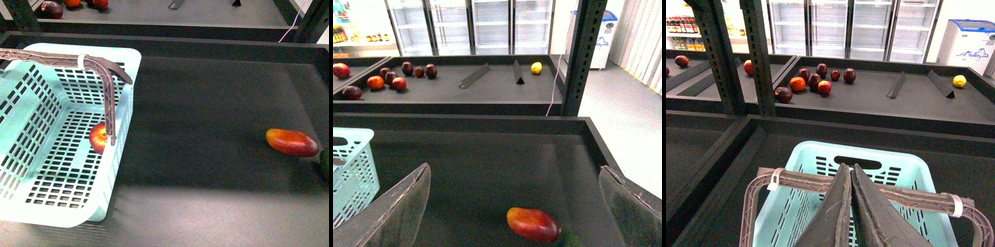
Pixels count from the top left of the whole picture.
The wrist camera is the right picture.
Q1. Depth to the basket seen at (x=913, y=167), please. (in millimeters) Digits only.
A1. 428

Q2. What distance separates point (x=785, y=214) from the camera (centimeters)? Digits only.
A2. 36.6

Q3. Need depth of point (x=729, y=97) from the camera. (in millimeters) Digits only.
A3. 768

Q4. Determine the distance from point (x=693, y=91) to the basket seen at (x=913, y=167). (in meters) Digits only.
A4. 1.196

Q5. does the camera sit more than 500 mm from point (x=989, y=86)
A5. yes

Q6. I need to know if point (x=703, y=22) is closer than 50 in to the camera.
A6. yes

